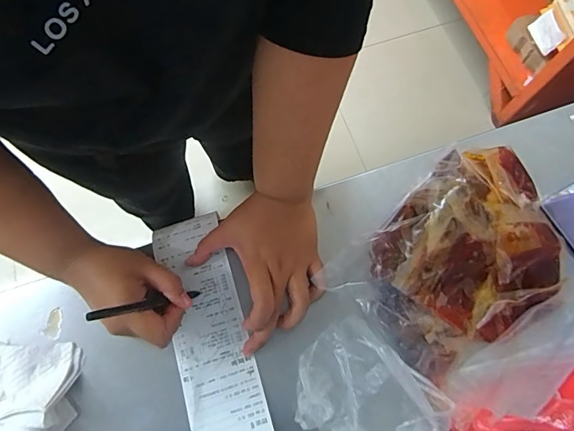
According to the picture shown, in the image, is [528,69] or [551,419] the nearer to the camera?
[551,419]

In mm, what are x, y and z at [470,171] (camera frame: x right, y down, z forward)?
(195, -49, 444)

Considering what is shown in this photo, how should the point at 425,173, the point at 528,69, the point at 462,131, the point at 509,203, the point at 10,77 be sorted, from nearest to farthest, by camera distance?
the point at 10,77
the point at 509,203
the point at 425,173
the point at 528,69
the point at 462,131

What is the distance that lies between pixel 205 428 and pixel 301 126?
0.309 metres

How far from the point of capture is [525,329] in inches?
17.46

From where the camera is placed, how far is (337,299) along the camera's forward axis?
468mm

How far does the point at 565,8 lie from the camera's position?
43.67 inches

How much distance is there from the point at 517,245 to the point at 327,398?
24.7 cm

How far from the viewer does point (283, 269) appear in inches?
16.81

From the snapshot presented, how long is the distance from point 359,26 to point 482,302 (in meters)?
0.296

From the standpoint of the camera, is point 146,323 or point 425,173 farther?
point 425,173

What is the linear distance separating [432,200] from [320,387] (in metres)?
0.220

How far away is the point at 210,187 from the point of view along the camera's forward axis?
129.0 cm

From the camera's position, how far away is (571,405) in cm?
36.2

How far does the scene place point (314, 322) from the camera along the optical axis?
46.3cm

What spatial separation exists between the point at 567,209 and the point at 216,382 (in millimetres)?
413

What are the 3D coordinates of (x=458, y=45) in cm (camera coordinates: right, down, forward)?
(64.3, -64.4, 151.2)

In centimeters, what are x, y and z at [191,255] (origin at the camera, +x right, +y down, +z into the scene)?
(-10.9, 4.4, 45.8)

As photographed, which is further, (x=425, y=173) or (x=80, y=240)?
(x=425, y=173)

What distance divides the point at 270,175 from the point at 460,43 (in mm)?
1427

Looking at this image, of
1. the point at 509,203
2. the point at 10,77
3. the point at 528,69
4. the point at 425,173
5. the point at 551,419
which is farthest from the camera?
the point at 528,69

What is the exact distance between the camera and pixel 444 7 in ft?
5.063

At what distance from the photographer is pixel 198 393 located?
0.429 m
